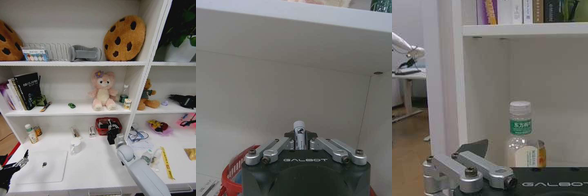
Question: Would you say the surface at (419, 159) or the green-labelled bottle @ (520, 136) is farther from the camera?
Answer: the surface at (419, 159)

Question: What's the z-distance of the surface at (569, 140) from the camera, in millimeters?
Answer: 675 mm

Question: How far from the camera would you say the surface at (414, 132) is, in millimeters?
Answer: 3461 mm

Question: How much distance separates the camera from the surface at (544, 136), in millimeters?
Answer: 700 mm

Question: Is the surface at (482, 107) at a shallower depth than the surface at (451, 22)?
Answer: yes

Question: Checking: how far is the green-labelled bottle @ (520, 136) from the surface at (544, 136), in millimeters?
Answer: 232 mm

